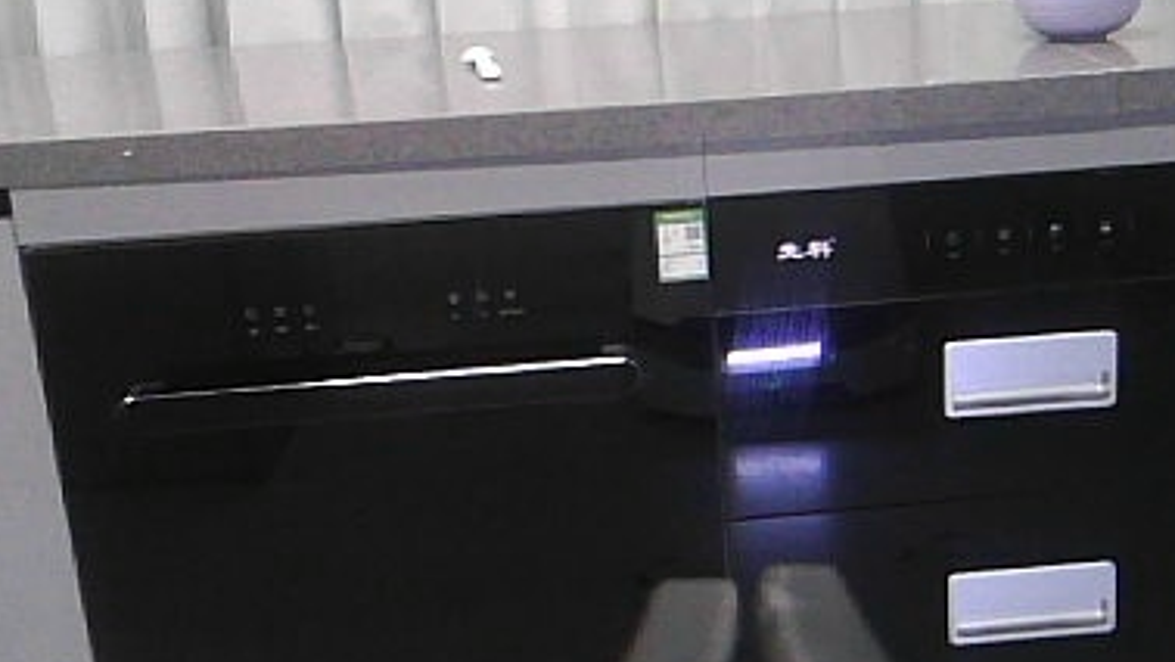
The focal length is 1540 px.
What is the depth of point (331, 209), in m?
1.335
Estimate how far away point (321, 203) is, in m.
1.332
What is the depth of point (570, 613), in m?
1.462
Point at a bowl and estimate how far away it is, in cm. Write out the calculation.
Pixel: (1070, 4)
Edge pixels: (1018, 6), (1136, 6)
Span in pixels = 1136 - 1018 = 118 px
True span: about 11.3 cm
Depth = focal length * true span / span in pixels = 1540 * 11.3 / 118 = 147.5 cm
